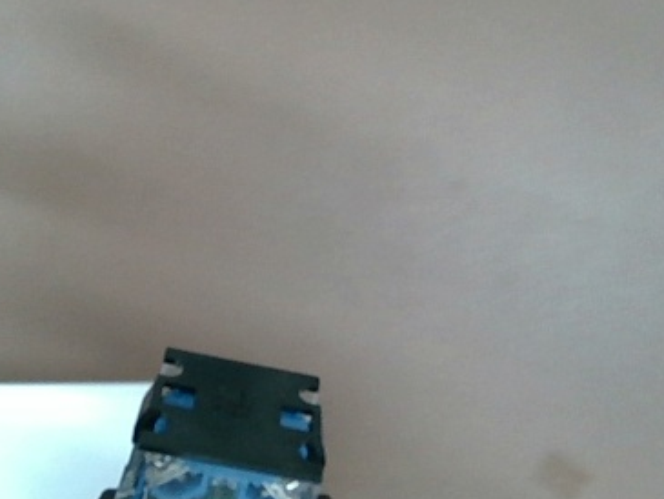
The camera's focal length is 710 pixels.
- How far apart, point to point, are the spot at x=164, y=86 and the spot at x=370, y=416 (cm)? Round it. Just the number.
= 27
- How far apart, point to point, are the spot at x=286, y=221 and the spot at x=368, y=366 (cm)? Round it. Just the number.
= 11
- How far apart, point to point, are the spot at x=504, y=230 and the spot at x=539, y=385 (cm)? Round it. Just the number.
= 10
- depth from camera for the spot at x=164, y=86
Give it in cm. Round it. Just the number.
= 50
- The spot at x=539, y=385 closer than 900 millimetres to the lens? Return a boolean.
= True
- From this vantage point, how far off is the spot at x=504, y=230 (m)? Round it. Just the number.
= 0.47
